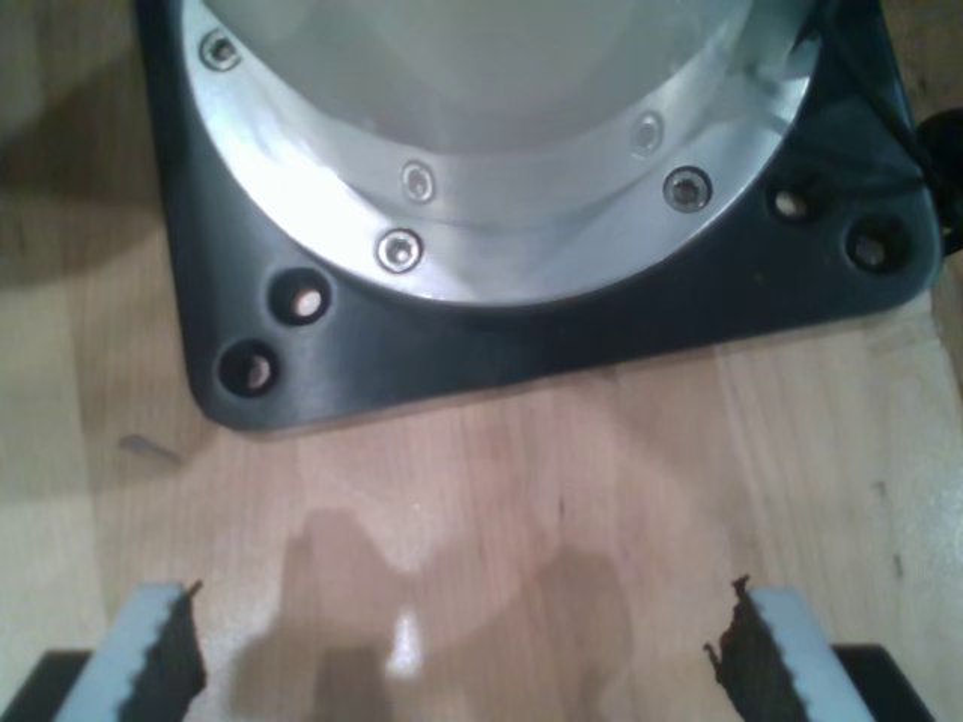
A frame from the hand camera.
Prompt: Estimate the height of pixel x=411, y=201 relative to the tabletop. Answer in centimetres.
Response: Its height is 2.1cm.

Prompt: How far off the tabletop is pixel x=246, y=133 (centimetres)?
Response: It's 1.6cm up.

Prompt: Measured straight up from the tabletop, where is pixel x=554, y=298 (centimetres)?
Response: Its height is 1.5cm.

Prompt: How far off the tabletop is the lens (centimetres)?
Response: The camera is at 17.8cm.

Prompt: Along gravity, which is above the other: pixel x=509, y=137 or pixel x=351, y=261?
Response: Pixel x=509, y=137 is higher.

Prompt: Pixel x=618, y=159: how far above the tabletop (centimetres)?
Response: It's 2.5cm up.

